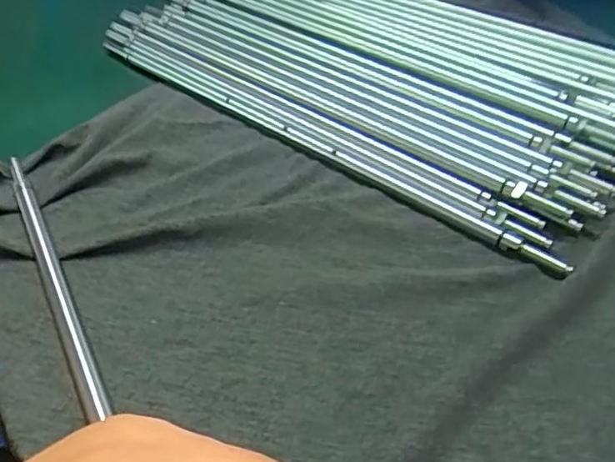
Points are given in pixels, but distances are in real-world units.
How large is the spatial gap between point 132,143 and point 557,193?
0.183m

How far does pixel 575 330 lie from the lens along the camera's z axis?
19.0 cm

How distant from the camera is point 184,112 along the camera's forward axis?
294 mm

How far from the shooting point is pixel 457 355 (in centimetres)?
18.6

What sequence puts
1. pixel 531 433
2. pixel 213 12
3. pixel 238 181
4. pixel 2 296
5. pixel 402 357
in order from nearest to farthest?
pixel 531 433, pixel 402 357, pixel 2 296, pixel 238 181, pixel 213 12

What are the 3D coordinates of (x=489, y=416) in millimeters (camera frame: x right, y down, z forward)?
(54, 55, 172)

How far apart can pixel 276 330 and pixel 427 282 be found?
0.057m

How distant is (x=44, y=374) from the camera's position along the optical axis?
18.6cm

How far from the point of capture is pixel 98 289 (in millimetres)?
212

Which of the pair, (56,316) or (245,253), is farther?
(245,253)

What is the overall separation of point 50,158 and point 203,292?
0.375 ft

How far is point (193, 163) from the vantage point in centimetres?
26.1

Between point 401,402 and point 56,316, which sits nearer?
point 401,402

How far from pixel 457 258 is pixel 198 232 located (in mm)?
99

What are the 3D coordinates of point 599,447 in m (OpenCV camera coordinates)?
(0.081, 0.060, 0.163)

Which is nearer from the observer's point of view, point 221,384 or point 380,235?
point 221,384

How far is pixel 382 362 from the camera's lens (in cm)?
18.7

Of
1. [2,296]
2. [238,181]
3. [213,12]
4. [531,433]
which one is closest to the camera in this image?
[531,433]

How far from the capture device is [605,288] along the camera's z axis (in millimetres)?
201

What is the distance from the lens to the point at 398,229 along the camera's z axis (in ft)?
0.752

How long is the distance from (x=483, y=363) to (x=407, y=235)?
66 millimetres

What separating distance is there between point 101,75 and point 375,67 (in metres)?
0.197

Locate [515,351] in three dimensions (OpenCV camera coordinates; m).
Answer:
(0.064, 0.037, 0.181)
